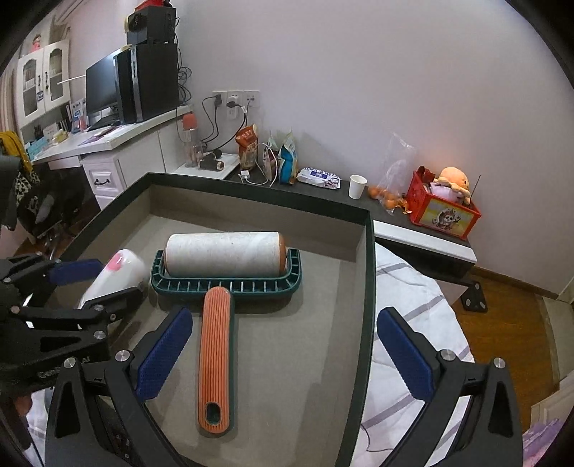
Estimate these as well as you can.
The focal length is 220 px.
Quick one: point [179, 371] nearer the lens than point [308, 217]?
yes

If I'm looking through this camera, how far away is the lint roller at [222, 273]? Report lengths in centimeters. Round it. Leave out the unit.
17

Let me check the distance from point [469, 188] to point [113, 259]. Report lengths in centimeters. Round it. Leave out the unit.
113

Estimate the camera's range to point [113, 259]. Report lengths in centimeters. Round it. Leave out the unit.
15

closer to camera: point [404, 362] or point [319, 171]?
point [404, 362]

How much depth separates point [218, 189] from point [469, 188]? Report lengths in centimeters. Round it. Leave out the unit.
46

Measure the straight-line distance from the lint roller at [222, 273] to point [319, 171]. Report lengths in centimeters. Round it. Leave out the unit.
91

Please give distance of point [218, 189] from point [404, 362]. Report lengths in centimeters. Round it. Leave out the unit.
23

